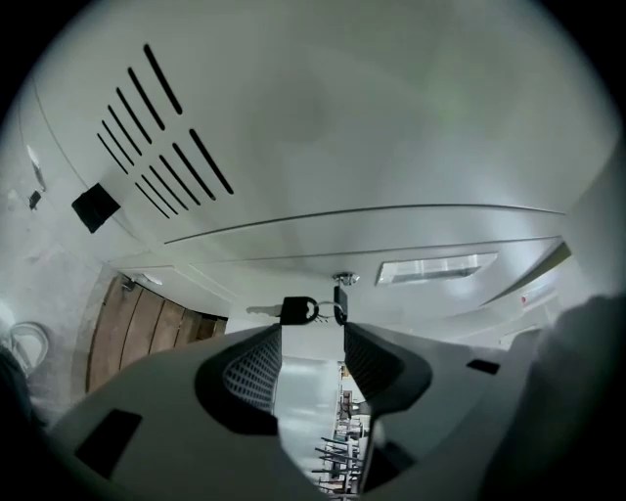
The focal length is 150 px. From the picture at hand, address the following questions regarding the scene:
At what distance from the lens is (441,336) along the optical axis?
0.922 feet

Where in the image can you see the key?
(338,302)

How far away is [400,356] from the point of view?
0.045m

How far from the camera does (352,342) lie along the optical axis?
83 mm

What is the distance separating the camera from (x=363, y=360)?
69mm

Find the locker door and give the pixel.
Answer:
(422, 297)

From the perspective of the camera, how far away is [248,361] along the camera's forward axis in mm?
57

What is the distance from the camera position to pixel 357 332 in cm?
7.8
